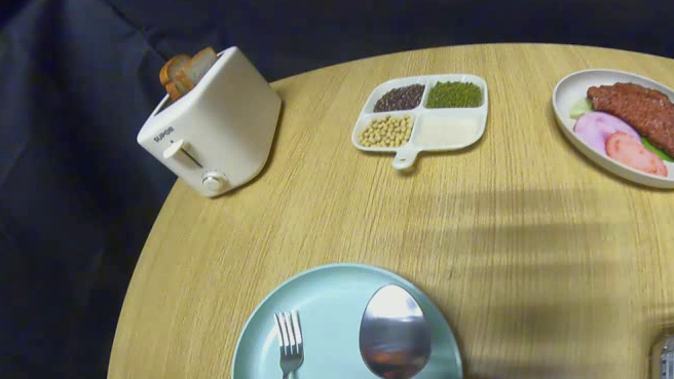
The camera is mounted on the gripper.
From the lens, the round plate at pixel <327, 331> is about 10.7 inches away.
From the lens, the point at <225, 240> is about 17.0 inches away.
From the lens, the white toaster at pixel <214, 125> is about 16.1 inches away.
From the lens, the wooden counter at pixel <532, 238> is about 9.8 inches away.
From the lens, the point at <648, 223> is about 7.8 inches away.
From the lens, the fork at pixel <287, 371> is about 10.0 inches away.
